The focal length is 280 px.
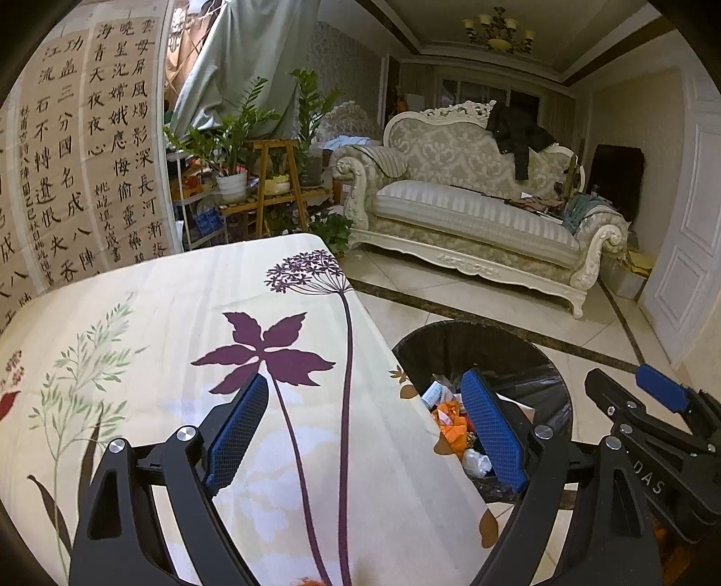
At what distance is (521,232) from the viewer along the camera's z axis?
1290 mm

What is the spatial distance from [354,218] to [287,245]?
131.1 cm

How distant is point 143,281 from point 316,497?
1.352ft

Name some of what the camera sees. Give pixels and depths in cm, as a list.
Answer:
- floral tablecloth (158,325): 26.6 cm

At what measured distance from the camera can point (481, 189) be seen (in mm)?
1778

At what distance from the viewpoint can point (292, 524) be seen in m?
0.128

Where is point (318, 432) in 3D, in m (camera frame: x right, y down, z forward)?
(-0.033, 0.096, 0.187)

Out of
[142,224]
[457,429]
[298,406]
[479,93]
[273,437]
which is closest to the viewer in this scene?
[273,437]

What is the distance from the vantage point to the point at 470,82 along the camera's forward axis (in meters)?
3.806

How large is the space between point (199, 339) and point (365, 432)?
19.6 cm

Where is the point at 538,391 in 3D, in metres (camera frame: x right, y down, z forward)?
(0.258, 0.130, 0.334)

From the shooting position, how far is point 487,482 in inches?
8.29

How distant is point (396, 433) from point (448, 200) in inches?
58.42

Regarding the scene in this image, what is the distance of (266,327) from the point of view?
0.279 metres

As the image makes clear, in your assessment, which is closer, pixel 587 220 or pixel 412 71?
pixel 587 220

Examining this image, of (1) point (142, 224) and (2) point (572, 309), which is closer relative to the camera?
(1) point (142, 224)

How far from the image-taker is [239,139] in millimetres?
1003

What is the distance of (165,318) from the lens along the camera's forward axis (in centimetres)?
27.6
